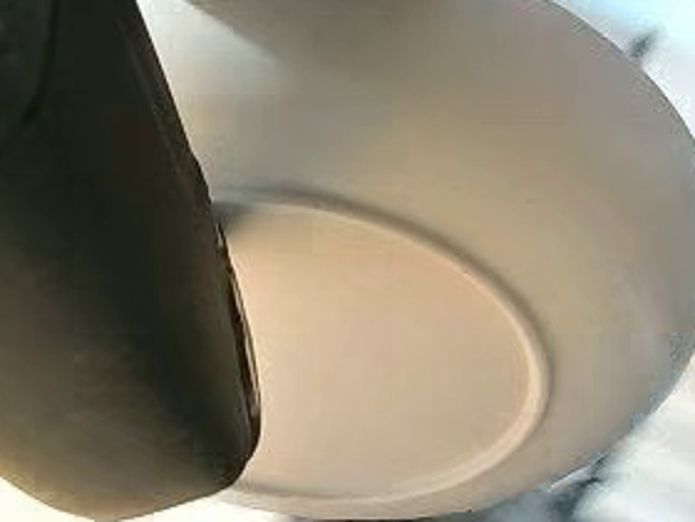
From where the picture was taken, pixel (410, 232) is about 4.5in away.
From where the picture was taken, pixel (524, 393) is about 5.7in away.
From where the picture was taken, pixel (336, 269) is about 4.8in away.
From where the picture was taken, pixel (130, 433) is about 3.3in away.
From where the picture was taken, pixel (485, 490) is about 7.0in away.
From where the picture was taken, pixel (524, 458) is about 6.5in away.
